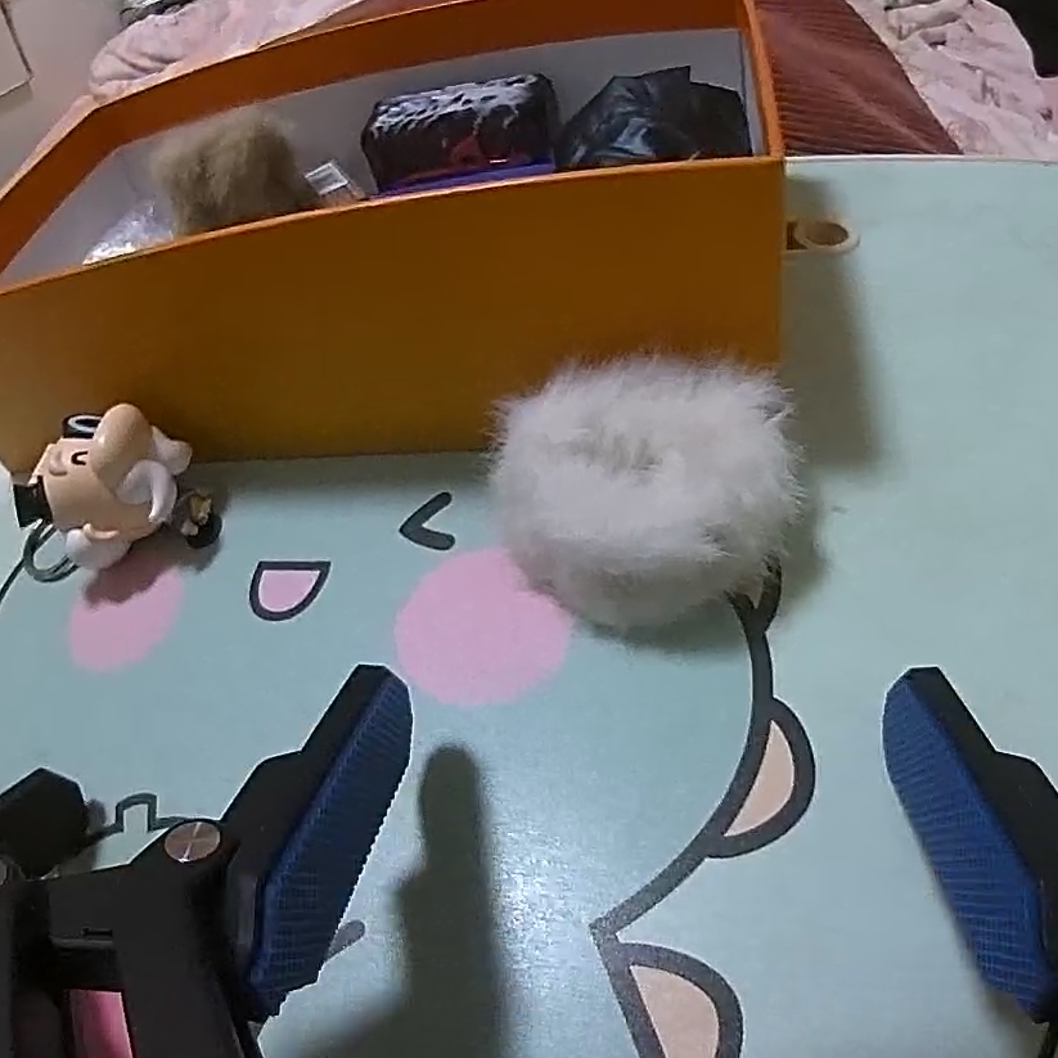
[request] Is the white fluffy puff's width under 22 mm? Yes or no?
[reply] No
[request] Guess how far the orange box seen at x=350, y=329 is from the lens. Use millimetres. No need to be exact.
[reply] About 142 mm
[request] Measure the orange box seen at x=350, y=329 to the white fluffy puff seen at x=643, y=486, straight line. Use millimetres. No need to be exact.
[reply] About 65 mm
